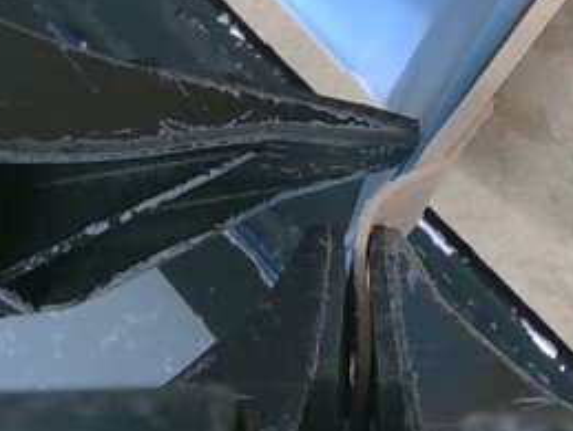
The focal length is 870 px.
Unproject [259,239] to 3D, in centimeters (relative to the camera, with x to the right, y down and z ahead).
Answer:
(-0.9, 0.8, 30.5)

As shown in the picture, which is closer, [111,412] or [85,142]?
[111,412]

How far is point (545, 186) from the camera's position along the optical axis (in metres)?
0.225

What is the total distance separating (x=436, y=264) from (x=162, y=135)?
5.79 inches

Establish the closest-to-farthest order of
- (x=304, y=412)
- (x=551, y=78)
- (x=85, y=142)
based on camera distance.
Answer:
(x=304, y=412) → (x=85, y=142) → (x=551, y=78)

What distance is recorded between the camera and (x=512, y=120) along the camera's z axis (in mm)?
225

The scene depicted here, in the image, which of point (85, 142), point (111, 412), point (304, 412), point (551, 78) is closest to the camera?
point (111, 412)

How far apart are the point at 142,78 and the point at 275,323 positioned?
0.150 ft

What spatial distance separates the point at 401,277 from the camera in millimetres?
115

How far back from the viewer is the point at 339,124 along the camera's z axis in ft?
0.494

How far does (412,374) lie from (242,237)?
225 mm

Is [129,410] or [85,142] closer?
[129,410]

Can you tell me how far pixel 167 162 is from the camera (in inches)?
5.81

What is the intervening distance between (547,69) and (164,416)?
196mm

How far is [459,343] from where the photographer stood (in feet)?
0.302

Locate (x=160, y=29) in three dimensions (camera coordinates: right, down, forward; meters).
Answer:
(-0.044, -0.065, 0.305)

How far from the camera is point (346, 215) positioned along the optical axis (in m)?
0.275

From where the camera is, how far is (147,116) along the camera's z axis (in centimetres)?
12.5

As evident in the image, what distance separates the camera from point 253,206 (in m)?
0.170

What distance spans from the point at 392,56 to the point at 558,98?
0.050 metres

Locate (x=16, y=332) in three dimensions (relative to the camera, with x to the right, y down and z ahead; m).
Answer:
(-0.132, 0.057, 0.450)

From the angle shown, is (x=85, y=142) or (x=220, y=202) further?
(x=220, y=202)

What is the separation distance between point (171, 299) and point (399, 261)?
23.6 cm
